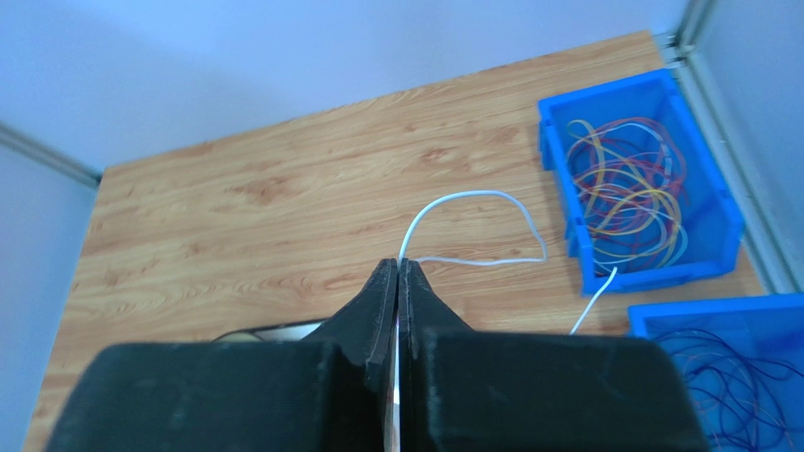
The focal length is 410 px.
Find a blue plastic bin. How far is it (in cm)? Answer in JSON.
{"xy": [606, 89], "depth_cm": 49.1}
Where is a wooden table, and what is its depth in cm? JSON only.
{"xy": [236, 236], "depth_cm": 71.4}
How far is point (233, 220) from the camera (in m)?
0.731
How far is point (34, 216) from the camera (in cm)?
79.3
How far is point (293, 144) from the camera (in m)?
0.759
